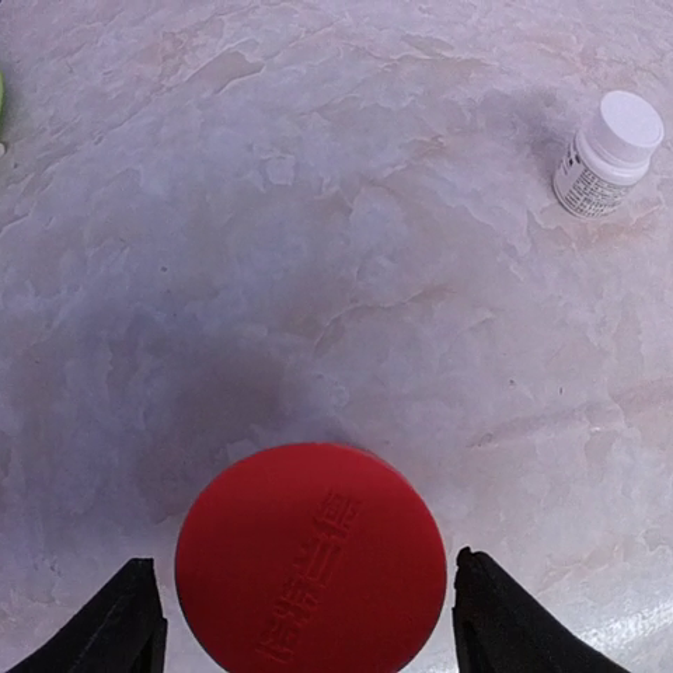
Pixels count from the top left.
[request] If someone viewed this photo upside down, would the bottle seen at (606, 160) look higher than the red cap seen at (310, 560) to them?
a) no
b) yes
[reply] a
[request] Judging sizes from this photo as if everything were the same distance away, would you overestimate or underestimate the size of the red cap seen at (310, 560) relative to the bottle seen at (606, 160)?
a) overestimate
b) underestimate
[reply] a
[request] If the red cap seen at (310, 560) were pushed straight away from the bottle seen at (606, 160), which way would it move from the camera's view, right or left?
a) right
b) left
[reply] b
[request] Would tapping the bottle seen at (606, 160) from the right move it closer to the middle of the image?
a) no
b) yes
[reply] b
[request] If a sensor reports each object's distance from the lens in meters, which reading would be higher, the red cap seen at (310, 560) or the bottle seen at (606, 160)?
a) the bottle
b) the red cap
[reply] a
